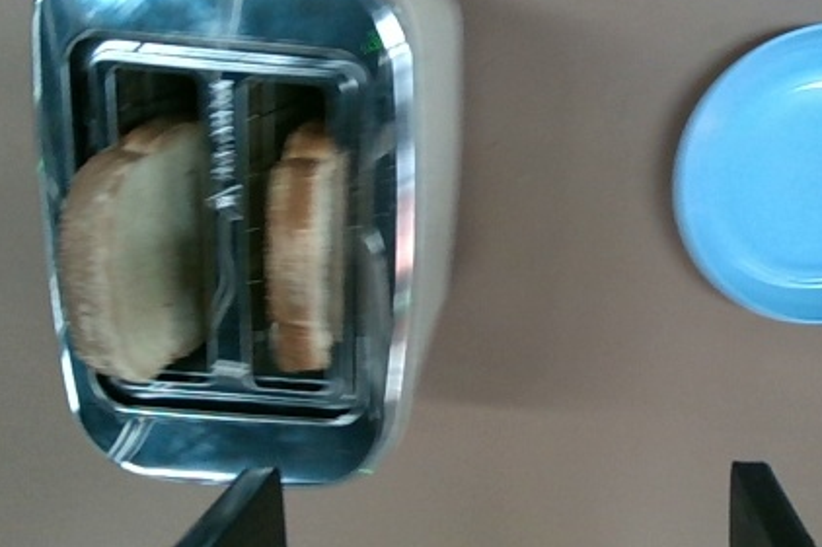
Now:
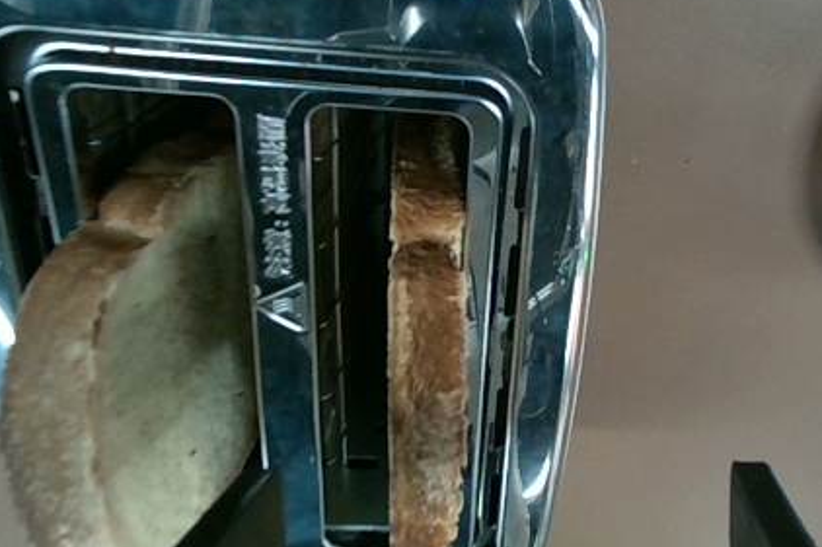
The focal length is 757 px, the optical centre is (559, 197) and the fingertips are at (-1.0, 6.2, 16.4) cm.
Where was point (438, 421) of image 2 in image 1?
[297, 247]
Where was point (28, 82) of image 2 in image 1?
[92, 66]
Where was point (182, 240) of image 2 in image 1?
[170, 163]
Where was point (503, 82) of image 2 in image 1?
[351, 65]
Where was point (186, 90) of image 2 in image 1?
[177, 70]
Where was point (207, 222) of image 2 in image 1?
[187, 158]
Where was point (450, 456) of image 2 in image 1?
[307, 274]
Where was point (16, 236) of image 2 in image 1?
[76, 155]
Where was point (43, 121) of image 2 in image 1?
[98, 87]
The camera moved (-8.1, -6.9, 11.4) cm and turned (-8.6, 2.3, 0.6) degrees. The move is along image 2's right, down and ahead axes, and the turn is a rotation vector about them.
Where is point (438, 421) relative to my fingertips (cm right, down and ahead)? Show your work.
Same point in image 1: (297, 247)
Lens distortion: small
Corrected for the turn = (297, 247) rotated by (8.6, -2.3, -0.6) degrees = (262, 136)
Shift in y = 136 − 421 = -285 px
Pixels from centre = 136 − 197 = -61 px
Depth = (focal length × move down − pixels from centre × move ahead) ÷ shift = (757 × (-6.9) − (-61) × 11.4) ÷ (-285) = (-5223.3 − (-695.4)) ÷ (-285) = -4527.9 ÷ (-285) = 15.9 cm
Right of the camera = (x − centre x) × depth ÷ focal length = (438 − 559) × 15.9 ÷ 757 = -2.5 cm
Down from the camera = (y − centre y) × depth ÷ focal length = (421 − 197) × 15.9 ÷ 757 = 4.7 cm
From the fingertips = (right, down, depth) − fingertips = (-2.5, 4.7, 15.9) − (-1.0, 6.2, 16.4) = (-1.5, -1.5, -0.5) cm
Is that point where the fingertips would close? maybe
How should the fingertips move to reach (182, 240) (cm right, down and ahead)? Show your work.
Same point in image 1: (170, 163)
Lens distortion: small
Corrected for the turn = (170, 163) rotated by (8.6, -2.3, -0.6) degrees = (122, 50)
Shift in y = 50 − 240 = -190 px
Pixels from centre = 50 − 197 = -147 px
Depth = (focal length × move down − pixels from centre × move ahead) ÷ shift = (757 × (-6.9) − (-147) × 11.4) ÷ (-190) = (-5223.3 − (-1675.8)) ÷ (-190) = -3547.5 ÷ (-190) = 18.7 cm
Right of the camera = (x − centre x) × depth ÷ focal length = (182 − 559) × 18.7 ÷ 757 = -9.3 cm
Down from the camera = (y − centre y) × depth ÷ focal length = (240 − 197) × 18.7 ÷ 757 = 1.1 cm
From the fingertips = (right, down, depth) − fingertips = (-9.3, 1.1, 18.7) − (-1.0, 6.2, 16.4) = (-8.3, -5.1, 2.3) cm
Is that point where the fingertips would close? no
